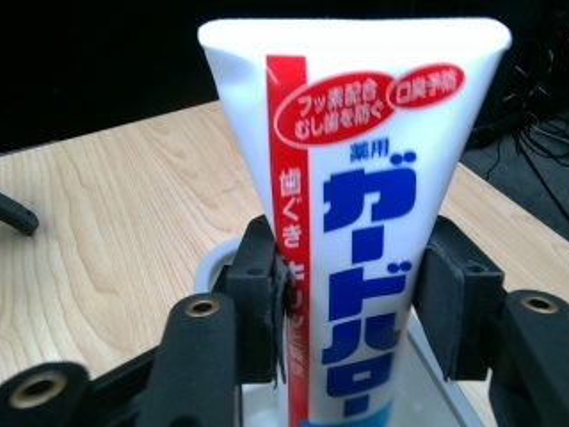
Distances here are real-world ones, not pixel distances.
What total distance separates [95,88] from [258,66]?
1199 millimetres

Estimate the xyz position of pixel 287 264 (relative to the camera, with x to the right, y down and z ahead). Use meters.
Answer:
(0.001, 0.010, 0.080)

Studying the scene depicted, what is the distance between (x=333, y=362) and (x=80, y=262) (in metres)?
0.28

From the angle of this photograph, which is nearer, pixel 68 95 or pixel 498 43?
pixel 498 43

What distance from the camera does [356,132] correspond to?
6.6 cm

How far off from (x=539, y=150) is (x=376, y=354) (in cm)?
180.2

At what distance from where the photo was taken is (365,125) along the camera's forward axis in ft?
0.22

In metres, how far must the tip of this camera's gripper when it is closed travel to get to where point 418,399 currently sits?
0.08

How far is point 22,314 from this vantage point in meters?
0.28

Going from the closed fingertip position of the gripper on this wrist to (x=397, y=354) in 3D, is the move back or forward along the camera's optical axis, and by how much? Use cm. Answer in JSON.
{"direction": "back", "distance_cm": 1.8}

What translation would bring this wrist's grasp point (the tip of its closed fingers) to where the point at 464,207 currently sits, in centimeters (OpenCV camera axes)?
(15.3, -1.4, 24.1)

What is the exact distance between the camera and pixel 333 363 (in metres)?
0.09

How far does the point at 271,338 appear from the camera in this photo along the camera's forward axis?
76 millimetres

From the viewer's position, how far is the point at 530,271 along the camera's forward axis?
0.30 metres

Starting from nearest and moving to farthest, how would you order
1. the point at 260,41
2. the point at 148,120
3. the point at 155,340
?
the point at 260,41 < the point at 155,340 < the point at 148,120

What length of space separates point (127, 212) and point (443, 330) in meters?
0.32

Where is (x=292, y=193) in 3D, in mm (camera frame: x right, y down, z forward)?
(2, -4, 72)

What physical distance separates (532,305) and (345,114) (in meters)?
0.05

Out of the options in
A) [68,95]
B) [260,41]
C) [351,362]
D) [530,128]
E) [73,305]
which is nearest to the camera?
[260,41]

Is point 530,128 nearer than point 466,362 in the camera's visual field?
No

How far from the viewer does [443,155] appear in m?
0.07

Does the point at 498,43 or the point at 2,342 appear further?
the point at 2,342

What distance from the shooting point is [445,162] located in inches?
2.82

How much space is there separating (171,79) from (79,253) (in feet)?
3.14

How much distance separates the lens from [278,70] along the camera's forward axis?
6.2cm

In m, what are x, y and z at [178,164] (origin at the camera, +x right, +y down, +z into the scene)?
(-0.105, -0.049, 0.397)

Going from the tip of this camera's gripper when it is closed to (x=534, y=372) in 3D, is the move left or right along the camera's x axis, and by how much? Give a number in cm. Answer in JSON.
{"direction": "right", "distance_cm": 1.9}
